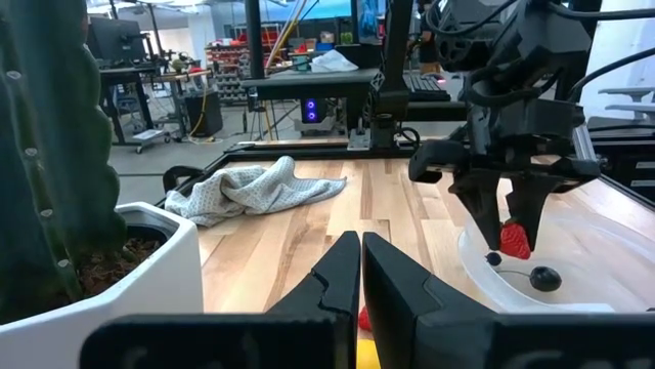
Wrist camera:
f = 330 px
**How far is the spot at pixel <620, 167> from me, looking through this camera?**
Around 69.0 centimeters.

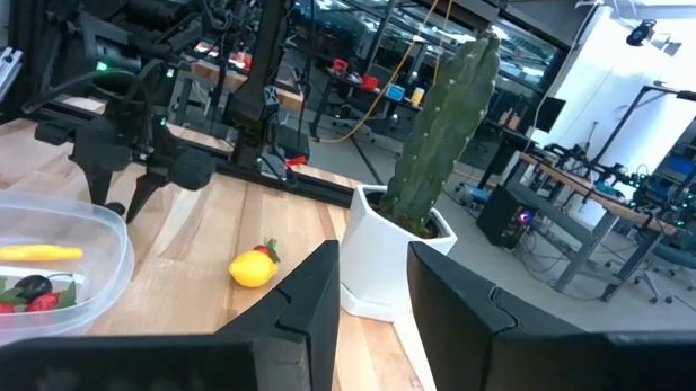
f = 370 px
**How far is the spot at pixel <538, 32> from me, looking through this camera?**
Around 476.1 centimeters.

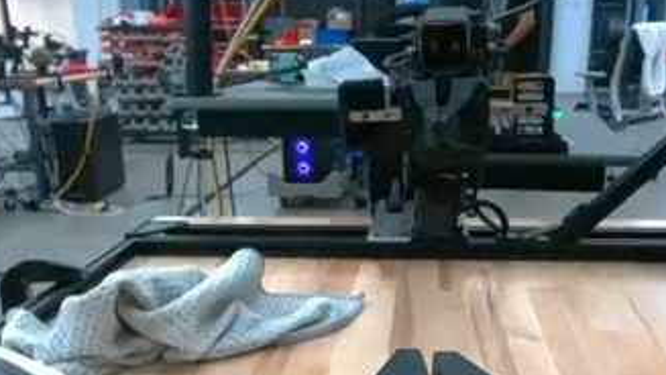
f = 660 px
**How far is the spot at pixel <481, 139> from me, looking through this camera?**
Around 73.4 centimeters.

